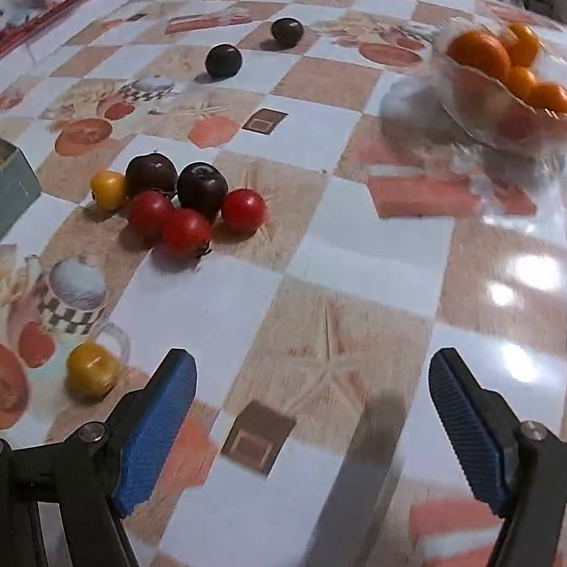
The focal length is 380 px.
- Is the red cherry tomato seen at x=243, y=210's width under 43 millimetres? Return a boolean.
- True
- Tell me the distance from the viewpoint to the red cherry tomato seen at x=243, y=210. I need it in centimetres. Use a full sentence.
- From where the picture was taken, the red cherry tomato seen at x=243, y=210 is about 16.5 centimetres away.
